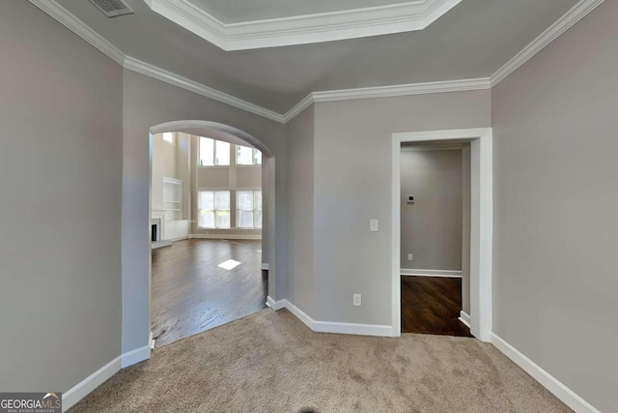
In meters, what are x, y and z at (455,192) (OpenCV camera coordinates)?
(2.90, -0.27, 4.64)

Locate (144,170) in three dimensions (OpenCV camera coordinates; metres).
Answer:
(-1.49, -0.32, 2.12)

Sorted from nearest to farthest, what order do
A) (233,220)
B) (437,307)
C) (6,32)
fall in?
(6,32)
(437,307)
(233,220)

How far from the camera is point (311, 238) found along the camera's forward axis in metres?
2.69

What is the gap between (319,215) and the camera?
2627mm

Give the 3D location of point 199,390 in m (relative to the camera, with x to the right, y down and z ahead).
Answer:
(-0.81, 1.36, 1.74)

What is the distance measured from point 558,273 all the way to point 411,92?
1.97 metres

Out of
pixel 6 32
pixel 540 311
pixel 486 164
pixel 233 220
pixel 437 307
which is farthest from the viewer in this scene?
pixel 233 220

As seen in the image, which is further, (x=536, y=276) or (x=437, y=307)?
(x=437, y=307)

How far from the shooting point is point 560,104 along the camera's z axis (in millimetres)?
1668

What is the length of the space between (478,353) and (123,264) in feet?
10.7

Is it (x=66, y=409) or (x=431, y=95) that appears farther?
(x=431, y=95)

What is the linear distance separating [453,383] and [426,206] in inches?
136

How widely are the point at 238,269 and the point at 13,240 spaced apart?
400 centimetres

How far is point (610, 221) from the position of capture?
54.1 inches

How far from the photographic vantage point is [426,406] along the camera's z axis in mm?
1579

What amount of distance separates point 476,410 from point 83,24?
3729mm

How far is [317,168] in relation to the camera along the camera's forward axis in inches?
104

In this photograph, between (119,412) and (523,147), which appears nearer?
(119,412)

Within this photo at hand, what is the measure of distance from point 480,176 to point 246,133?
2615 mm

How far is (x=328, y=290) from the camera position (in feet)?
8.56

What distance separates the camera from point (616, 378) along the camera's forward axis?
53.0 inches

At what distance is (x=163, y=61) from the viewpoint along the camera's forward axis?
79.9 inches
